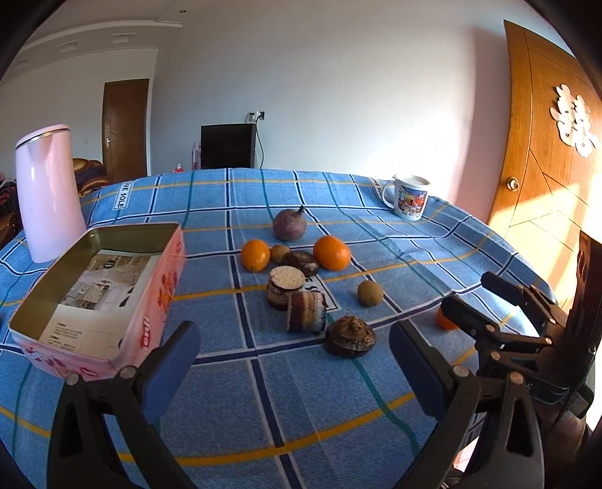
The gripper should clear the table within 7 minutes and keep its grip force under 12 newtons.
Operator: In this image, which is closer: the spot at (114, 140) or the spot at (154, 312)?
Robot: spot at (154, 312)
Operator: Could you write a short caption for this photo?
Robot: Robot grippers reach over a blue checked table scattered with fruit and other small items.
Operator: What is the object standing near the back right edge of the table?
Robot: It is a white mug with a colourful picture on it.
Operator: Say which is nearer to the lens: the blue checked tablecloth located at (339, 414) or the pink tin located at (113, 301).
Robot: blue checked tablecloth
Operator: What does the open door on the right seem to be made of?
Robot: Wood, by its look
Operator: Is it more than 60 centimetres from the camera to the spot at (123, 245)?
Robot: No
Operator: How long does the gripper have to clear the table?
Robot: It has 7 minutes to clear the table.
